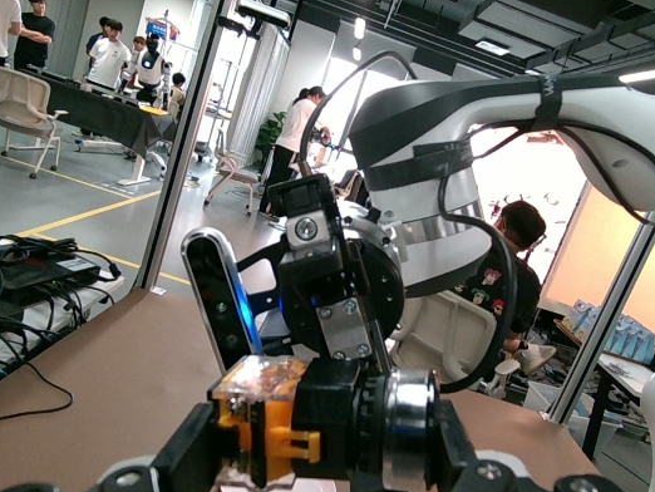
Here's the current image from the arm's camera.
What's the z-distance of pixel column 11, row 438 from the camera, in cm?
Roughly 70.0 cm from the viewpoint.

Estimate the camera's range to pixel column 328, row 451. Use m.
Approximately 0.135 m.

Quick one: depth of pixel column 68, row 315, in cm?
Close to 104.7 cm.

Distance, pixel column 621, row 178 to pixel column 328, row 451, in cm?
I get 42.0 cm.

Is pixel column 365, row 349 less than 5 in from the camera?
No.

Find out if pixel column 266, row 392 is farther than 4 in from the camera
Yes.

